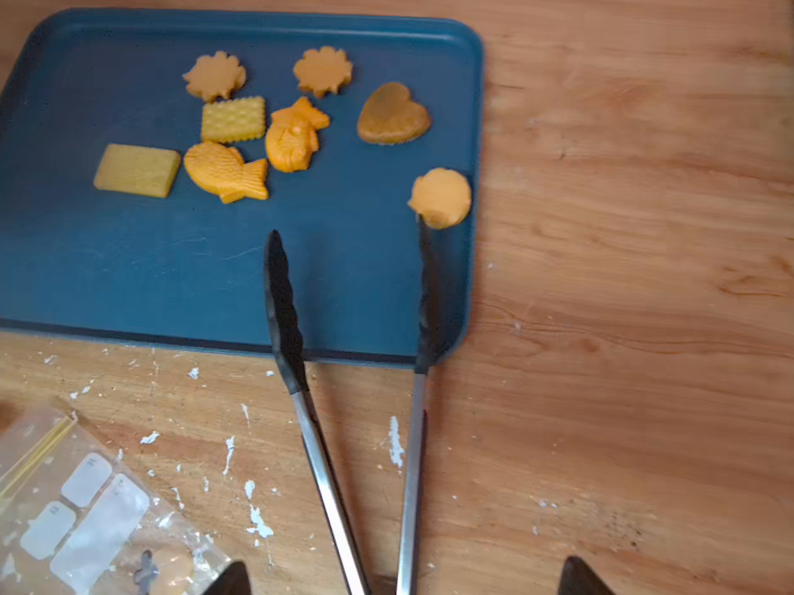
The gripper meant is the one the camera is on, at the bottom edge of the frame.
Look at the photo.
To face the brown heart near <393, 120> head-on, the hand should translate 1.4cm left and 8.1cm up.
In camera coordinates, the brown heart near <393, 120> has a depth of 31.2cm.
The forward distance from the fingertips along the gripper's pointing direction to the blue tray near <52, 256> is 23.4cm.
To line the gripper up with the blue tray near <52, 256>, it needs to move 25.7cm left.
